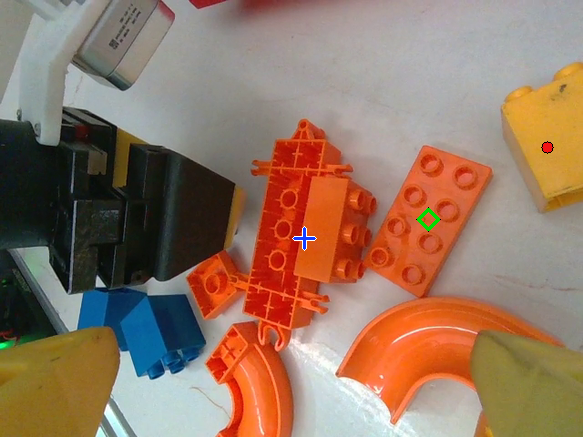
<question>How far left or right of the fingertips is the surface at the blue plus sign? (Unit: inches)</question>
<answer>right by 0.2</answer>
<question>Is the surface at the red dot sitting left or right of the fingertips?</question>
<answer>right</answer>
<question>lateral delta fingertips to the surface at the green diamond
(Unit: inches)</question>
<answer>right by 2.4</answer>
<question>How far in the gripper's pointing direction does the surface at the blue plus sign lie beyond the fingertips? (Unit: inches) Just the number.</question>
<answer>3.0</answer>
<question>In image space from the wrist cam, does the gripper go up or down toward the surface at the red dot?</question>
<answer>up</answer>
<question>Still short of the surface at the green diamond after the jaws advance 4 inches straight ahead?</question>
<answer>No.</answer>
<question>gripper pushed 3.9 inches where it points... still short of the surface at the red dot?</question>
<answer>No.</answer>
